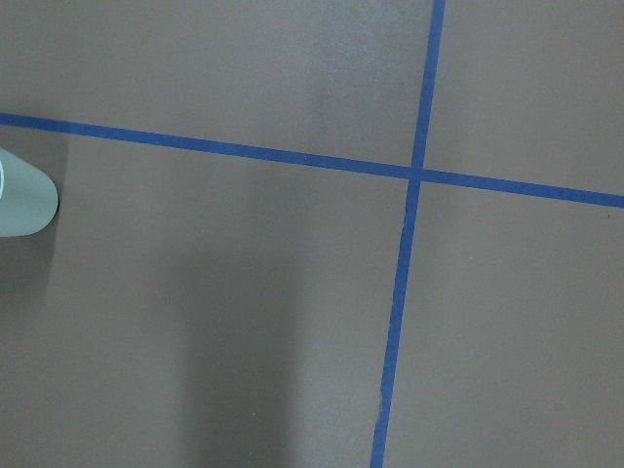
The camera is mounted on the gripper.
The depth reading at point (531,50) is 0.379 m.
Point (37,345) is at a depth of 0.378 m.
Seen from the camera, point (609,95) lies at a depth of 0.375 m.
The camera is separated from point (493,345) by 0.368 m.
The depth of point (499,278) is 0.371 m.
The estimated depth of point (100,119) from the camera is 0.387 m.
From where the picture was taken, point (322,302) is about 0.374 m away.
